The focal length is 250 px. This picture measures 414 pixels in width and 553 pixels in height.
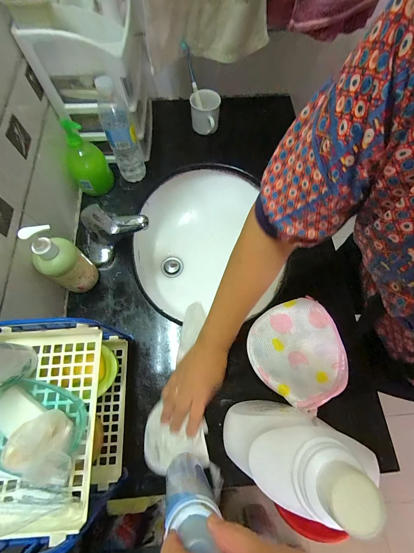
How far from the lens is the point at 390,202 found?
0.235m

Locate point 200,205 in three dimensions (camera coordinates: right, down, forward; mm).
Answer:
(-19, -207, 714)

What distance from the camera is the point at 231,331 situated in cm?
41.4

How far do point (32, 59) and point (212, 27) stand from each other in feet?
1.222

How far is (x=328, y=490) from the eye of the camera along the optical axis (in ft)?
0.601

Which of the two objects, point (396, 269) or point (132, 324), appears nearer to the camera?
point (396, 269)

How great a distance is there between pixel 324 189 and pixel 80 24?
0.588 meters

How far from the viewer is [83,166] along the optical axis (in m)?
0.561

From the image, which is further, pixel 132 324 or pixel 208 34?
pixel 208 34

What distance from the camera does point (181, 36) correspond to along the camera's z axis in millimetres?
561

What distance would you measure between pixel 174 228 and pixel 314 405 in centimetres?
55.6

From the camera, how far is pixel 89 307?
19.77 inches

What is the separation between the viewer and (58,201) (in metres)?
0.585

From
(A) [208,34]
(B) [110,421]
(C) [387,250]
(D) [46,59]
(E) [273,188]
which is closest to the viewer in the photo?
(C) [387,250]

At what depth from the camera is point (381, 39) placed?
0.174 metres

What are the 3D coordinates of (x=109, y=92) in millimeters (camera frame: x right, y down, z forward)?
(-191, -359, 481)

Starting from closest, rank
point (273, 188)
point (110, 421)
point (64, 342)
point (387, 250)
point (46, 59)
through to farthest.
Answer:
point (387, 250) < point (273, 188) < point (64, 342) < point (110, 421) < point (46, 59)

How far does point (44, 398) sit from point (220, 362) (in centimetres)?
25.4

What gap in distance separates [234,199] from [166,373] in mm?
511

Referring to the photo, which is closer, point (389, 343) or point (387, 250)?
point (387, 250)

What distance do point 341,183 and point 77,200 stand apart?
58.8 cm

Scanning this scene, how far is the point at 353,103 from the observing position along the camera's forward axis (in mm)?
201

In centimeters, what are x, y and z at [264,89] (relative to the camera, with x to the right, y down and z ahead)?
(17.0, -55.6, 73.1)
